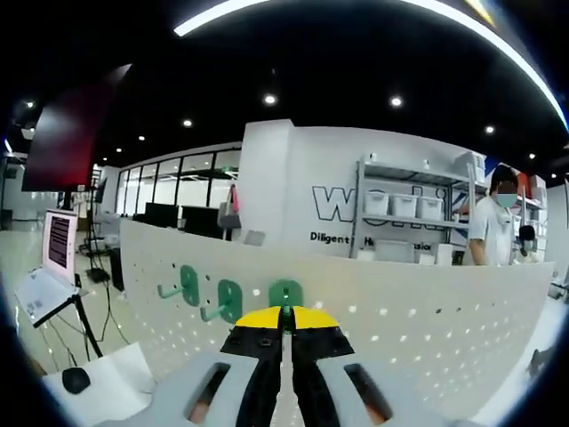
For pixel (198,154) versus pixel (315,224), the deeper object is pixel (198,154).
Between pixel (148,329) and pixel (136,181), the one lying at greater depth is pixel (136,181).
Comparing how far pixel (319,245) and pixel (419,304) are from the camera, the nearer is pixel (419,304).
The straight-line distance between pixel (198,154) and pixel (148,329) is 4.24m.
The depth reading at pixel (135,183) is 4.15m.
